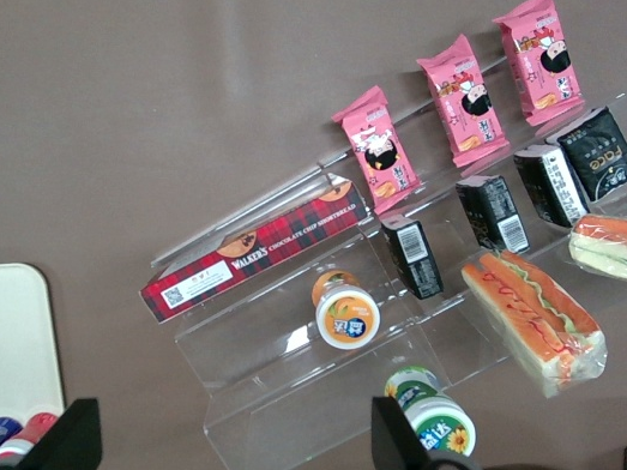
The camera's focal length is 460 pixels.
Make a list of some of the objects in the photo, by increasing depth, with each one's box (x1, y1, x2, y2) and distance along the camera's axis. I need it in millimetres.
hot dog sandwich: [462, 251, 607, 396]; 332 mm
white orange-label bottle: [312, 270, 380, 350]; 404 mm
small black box: [513, 145, 589, 228]; 413 mm
small black box: [456, 175, 529, 253]; 416 mm
small black box: [382, 216, 444, 300]; 423 mm
red plaid cookie box: [140, 179, 368, 323]; 467 mm
pink snack packet: [417, 34, 510, 168]; 475 mm
pink snack packet: [332, 86, 421, 215]; 490 mm

